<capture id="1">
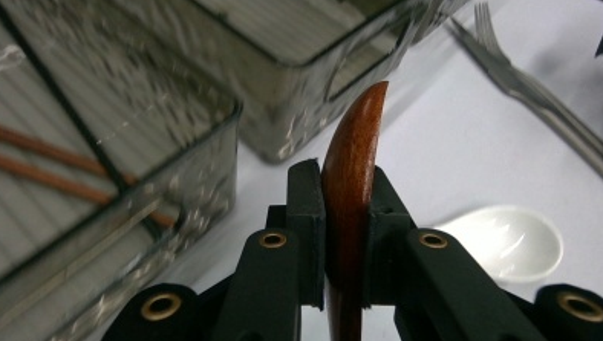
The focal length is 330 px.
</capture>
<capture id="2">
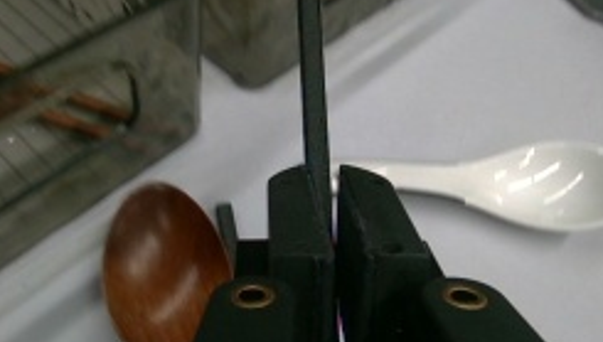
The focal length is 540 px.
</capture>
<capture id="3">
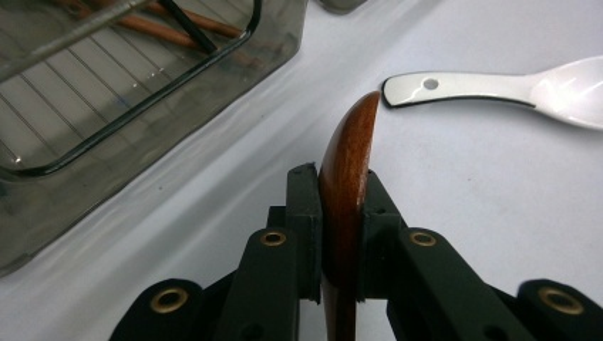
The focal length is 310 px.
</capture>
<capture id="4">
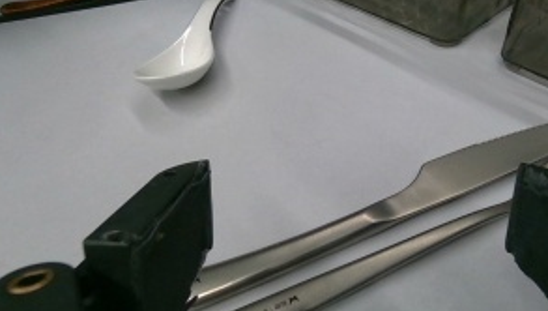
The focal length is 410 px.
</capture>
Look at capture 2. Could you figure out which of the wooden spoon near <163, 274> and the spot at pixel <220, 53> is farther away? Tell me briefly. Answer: It's the spot at pixel <220, 53>.
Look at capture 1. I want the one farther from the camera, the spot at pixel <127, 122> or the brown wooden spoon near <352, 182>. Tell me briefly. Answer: The spot at pixel <127, 122>, by depth.
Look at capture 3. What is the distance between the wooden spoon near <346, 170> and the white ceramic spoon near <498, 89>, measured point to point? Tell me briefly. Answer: Just about 10.3 cm.
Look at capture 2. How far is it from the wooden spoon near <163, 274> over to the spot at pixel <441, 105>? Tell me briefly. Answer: Approximately 15.5 cm.
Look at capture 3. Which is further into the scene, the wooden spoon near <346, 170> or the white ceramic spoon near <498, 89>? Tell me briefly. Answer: The white ceramic spoon is further away.
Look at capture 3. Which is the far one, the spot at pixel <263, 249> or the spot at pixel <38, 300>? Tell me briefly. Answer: The spot at pixel <38, 300> is the more distant one.
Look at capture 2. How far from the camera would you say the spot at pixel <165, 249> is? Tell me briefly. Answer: Estimated at 17.9 cm.
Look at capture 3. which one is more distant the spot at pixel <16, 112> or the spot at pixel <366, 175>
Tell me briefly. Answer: I'd go with the spot at pixel <16, 112>.
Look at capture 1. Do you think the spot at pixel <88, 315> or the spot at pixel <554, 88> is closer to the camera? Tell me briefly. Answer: The closer one is the spot at pixel <88, 315>.
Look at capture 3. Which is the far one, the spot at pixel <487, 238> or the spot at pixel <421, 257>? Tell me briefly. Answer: The spot at pixel <487, 238>, it's more distant.
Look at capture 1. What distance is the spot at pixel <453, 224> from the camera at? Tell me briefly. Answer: Approximately 18.7 cm.
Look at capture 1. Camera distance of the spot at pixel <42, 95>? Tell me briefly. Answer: Depth: 19.4 cm.
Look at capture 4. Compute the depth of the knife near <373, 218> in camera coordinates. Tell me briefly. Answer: Depth: 15.6 cm.
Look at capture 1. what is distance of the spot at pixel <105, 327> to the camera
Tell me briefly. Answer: Approximately 14.2 cm.
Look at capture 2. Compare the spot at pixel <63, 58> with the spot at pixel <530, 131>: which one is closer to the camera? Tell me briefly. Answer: the spot at pixel <63, 58>
